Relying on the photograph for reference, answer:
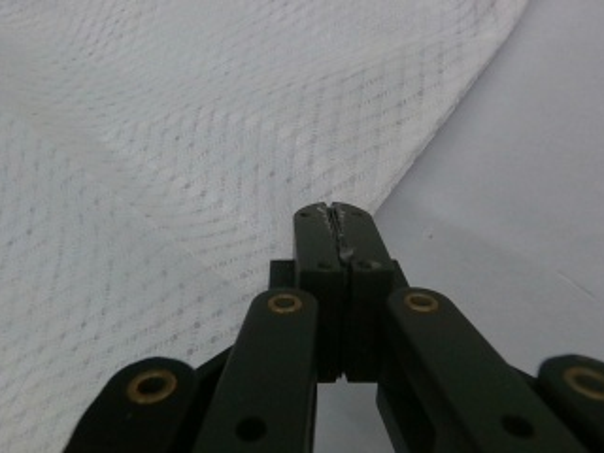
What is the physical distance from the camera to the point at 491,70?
0.142m

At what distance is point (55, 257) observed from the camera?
0.459 ft

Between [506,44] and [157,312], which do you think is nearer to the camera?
[157,312]

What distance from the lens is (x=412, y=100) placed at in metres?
0.132

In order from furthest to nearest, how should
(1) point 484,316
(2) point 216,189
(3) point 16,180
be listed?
(3) point 16,180
(2) point 216,189
(1) point 484,316

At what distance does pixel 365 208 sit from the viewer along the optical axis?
11.5cm

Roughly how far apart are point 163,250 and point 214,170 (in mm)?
32

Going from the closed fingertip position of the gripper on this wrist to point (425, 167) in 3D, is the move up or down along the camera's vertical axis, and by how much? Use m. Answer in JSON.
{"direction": "up", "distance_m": 0.025}

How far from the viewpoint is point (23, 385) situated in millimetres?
113

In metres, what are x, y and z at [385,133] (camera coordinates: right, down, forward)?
(0.026, -0.029, 0.125)

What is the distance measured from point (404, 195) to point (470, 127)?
0.113ft

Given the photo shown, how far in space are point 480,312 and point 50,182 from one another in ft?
0.527

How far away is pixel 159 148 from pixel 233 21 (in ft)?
0.224

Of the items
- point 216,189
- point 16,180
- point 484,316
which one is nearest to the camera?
point 484,316

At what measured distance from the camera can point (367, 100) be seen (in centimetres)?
13.5

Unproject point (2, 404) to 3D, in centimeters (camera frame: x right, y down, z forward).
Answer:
(-8.0, 4.8, 11.0)

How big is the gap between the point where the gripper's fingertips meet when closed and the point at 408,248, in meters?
0.026

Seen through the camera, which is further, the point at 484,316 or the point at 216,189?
the point at 216,189

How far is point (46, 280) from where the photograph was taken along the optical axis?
0.444 ft

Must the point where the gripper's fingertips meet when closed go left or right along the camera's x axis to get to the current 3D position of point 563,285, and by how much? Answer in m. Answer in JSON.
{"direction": "right", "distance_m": 0.062}

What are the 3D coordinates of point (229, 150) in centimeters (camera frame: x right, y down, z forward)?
(-2.5, -2.6, 14.0)

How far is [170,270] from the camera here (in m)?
0.120

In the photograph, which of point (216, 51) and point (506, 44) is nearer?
point (506, 44)

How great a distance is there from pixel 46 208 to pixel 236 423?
0.141 meters

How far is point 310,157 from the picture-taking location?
0.126 metres

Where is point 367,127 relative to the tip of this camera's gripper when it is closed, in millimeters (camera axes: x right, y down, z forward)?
(11, -37, 16)

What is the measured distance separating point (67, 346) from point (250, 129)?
0.287 ft
